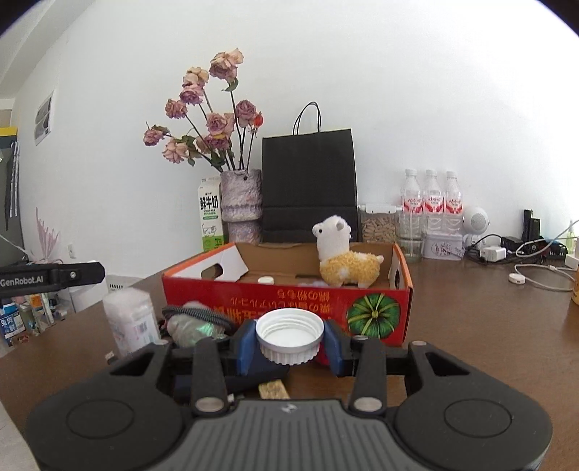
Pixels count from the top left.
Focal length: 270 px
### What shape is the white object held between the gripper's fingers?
Round, like a disc

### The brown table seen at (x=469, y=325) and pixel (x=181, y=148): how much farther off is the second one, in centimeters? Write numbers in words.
thirty-six centimetres

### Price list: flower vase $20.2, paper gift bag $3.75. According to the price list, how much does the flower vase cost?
$20.2

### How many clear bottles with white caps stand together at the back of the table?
There are three clear bottles.

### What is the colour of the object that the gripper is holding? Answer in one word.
White

